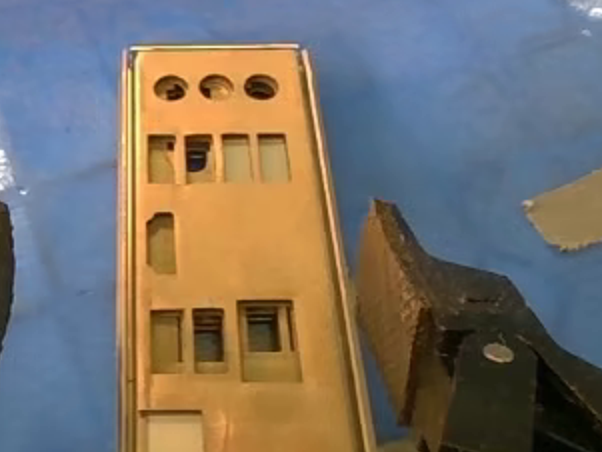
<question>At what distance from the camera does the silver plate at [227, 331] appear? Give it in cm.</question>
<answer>17.8</answer>
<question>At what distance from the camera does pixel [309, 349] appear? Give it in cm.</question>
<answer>17.7</answer>
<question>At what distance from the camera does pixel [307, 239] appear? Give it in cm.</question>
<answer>19.3</answer>
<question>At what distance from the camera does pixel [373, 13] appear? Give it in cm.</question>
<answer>25.8</answer>
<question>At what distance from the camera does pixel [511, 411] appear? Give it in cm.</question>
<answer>11.2</answer>
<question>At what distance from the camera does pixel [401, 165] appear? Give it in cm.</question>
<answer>22.7</answer>
